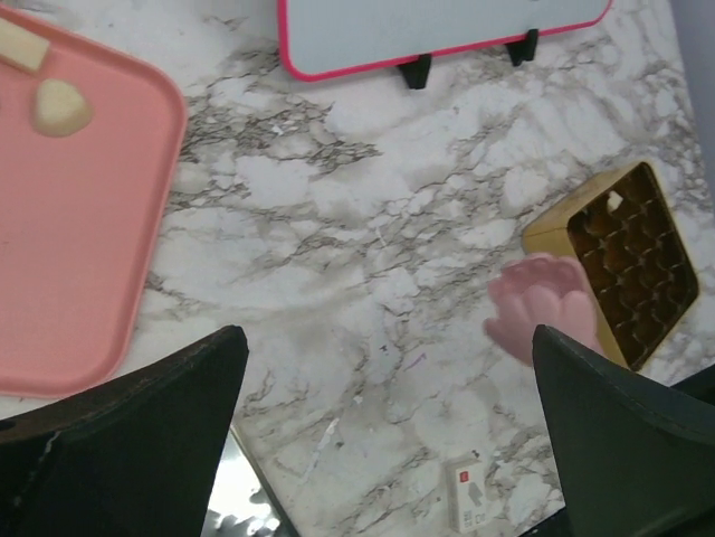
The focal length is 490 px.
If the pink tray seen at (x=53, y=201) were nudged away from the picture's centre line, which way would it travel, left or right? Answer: left
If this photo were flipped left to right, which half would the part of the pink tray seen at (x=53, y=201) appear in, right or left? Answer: right
